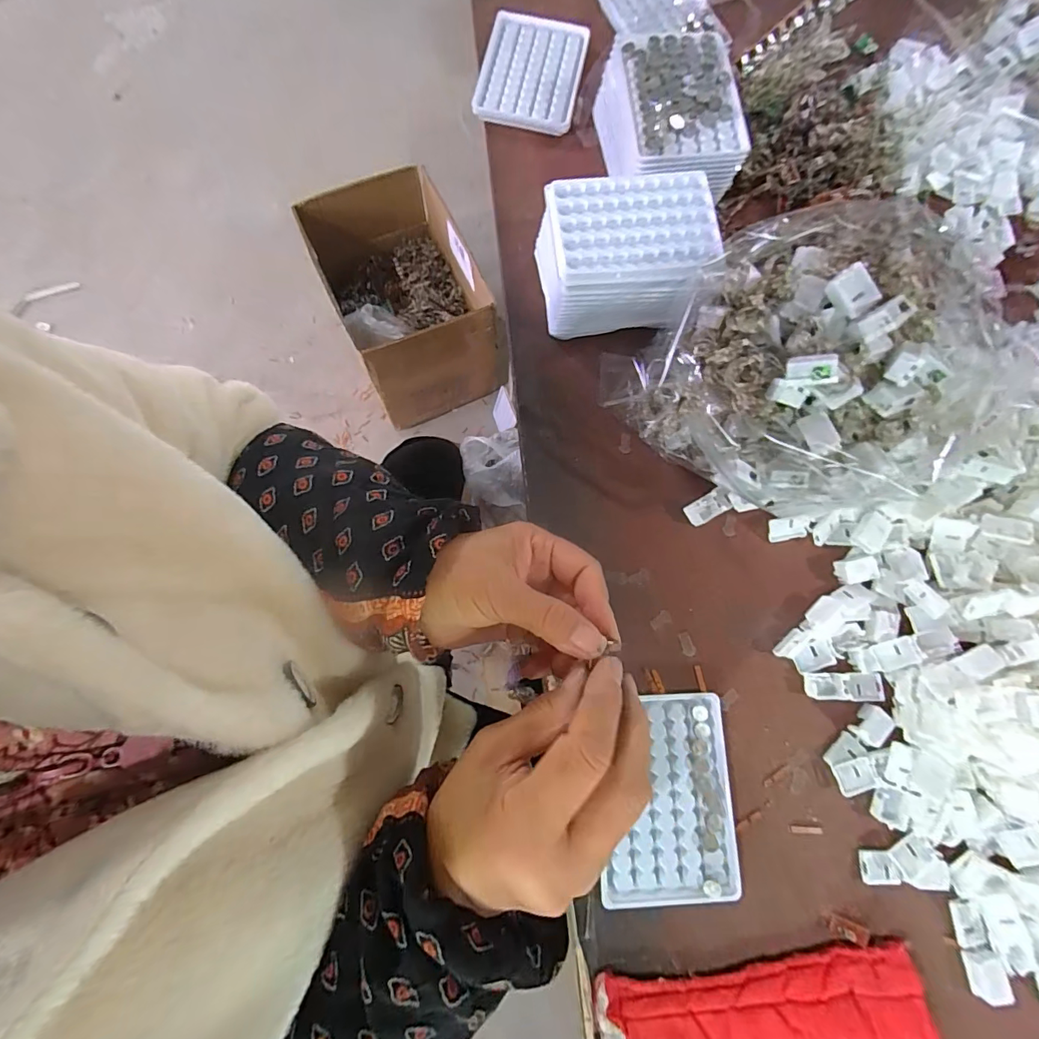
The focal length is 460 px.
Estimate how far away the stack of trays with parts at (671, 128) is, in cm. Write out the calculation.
Edge pixels: (714, 32), (715, 202)
Real span ≈ 15.1 cm
Span in the image = √((715 − 714)² + (202 − 32)²) = 170 px
Distance from the camera = focal length × real span / span in the image = 460 × 15.1 / 170 = 40.9 cm
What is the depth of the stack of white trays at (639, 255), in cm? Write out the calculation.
Edge pixels: (534, 249), (722, 249)
Real span ≈ 15.5 cm
Span in the image = 722 − 534 = 188 px
Distance from the camera = focal length × real span / span in the image = 460 × 15.5 / 188 = 37.9 cm
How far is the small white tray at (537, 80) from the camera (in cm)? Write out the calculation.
Edge pixels: (542, 18), (517, 128)
Real span ≈ 11.3 cm
Span in the image = √((542 − 517)² + (128 − 18)²) = 113 px
Distance from the camera = focal length × real span / span in the image = 460 × 11.3 / 113 = 46.0 cm
